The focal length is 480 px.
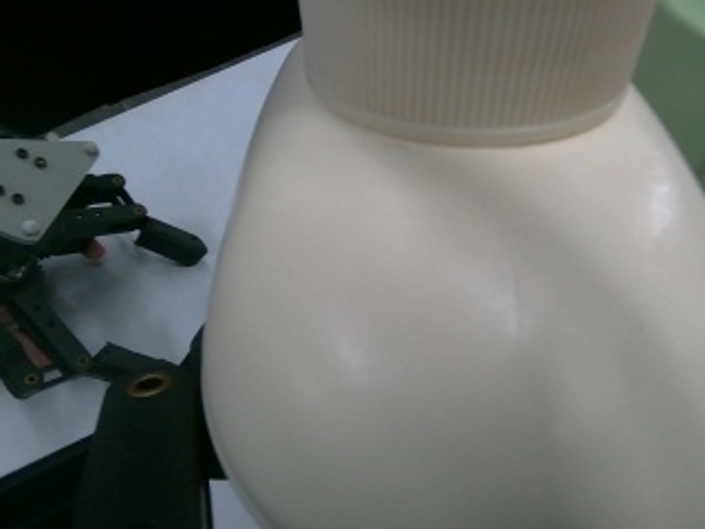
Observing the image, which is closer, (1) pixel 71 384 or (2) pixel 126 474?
(2) pixel 126 474

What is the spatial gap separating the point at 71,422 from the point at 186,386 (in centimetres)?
24.4

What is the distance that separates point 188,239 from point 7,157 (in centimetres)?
11.4

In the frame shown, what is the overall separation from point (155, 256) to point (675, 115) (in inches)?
12.14

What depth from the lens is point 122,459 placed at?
0.066 metres

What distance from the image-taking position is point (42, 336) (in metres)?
0.243

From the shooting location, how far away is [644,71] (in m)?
0.157

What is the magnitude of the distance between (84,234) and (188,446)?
255mm

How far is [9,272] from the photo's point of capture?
0.778 ft

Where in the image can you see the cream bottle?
(476,307)

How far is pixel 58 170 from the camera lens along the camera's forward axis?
221 mm

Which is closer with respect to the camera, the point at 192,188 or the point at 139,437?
the point at 139,437

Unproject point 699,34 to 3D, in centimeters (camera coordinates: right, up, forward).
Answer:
(10.3, 6.8, 13.5)

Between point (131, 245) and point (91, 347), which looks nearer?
point (91, 347)

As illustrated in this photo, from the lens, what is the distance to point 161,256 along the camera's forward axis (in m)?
0.337

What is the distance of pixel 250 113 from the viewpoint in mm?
414

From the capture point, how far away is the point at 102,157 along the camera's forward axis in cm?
39.6

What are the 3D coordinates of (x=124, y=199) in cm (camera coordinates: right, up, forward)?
(-14.0, 4.0, 30.3)
